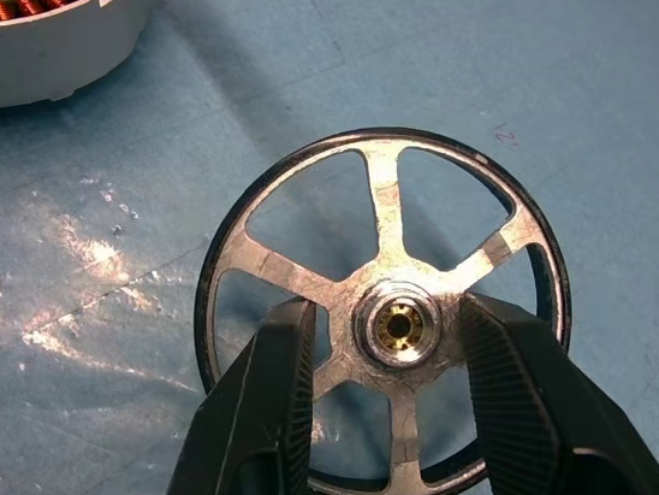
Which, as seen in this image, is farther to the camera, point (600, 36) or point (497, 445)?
point (600, 36)

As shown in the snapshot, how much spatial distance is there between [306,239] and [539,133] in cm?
10.9

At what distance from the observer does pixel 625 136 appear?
0.201 meters

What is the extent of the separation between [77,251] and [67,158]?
0.027 meters

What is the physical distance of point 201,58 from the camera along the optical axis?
0.488 feet

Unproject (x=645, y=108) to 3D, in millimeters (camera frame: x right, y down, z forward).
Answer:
(144, -63, 212)

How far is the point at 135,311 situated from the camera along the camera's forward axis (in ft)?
0.384

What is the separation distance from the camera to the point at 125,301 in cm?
11.7

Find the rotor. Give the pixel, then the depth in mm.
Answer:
(386, 323), 96 mm

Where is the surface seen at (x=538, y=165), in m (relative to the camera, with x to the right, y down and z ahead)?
(0.079, -0.031, 0.178)

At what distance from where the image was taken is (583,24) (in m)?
0.220

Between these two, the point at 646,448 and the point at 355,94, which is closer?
the point at 646,448

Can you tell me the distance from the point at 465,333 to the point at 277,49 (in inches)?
4.52

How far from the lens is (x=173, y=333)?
118mm

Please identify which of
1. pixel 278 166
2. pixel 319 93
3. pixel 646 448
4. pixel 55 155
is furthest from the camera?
pixel 319 93

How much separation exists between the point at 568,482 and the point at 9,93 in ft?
0.439

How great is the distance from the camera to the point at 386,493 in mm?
96

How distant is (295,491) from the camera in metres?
0.064
